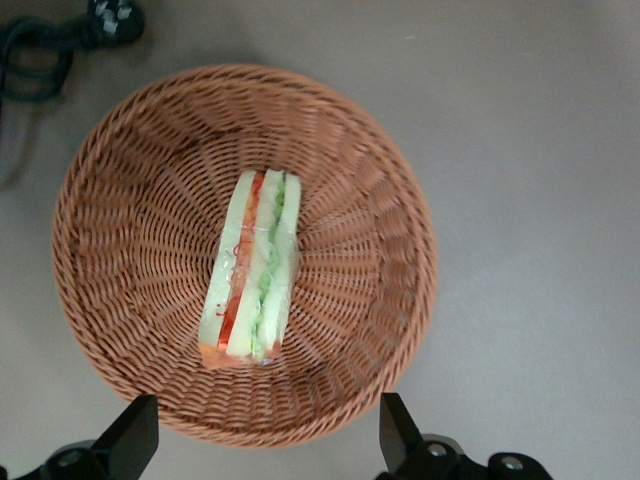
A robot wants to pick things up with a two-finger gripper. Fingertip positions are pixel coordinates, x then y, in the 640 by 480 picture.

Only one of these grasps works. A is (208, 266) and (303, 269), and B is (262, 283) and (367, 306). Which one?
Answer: A

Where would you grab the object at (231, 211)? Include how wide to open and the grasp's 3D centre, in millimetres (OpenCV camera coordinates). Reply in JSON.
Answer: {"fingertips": [[207, 258], [309, 273]], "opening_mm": 78, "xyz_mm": [-48, 16, 291]}

